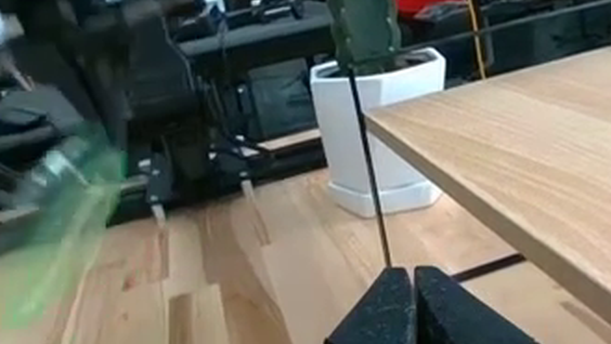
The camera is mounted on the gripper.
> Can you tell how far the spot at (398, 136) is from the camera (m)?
0.338 m
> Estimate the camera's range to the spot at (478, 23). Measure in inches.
91.5 in
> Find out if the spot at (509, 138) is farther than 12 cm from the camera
Yes
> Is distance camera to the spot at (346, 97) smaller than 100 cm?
Yes
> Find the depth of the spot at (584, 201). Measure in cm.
21.7 cm
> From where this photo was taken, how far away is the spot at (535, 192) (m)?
0.233 m
